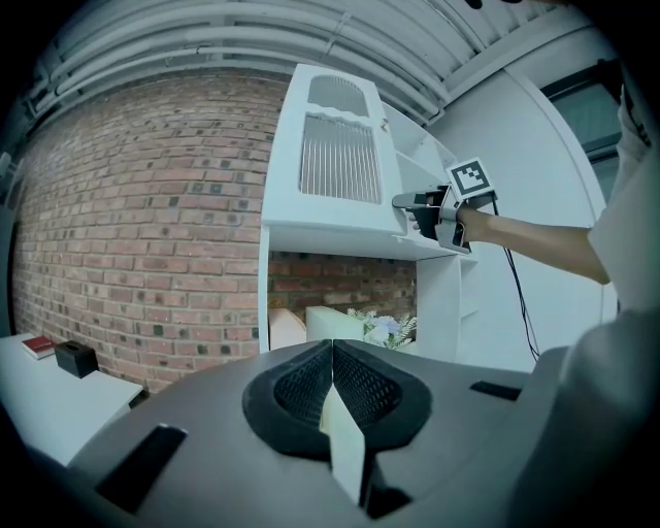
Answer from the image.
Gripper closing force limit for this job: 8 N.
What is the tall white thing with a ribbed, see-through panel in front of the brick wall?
It is a white cabinet with a door that has a ribbed panel.
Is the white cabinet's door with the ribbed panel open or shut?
It is open.
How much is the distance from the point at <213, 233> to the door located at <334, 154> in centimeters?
about 46.7 centimetres
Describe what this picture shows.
A gripper's wide-angle camera looks toward a white cabinet against a brick wall, while a person's arm reaches in from the right with a device in hand that has a black-and-white square marker on it.
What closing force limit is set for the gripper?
The gripper's closing force limit is 8 N.
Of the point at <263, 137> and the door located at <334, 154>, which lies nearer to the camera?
the door located at <334, 154>
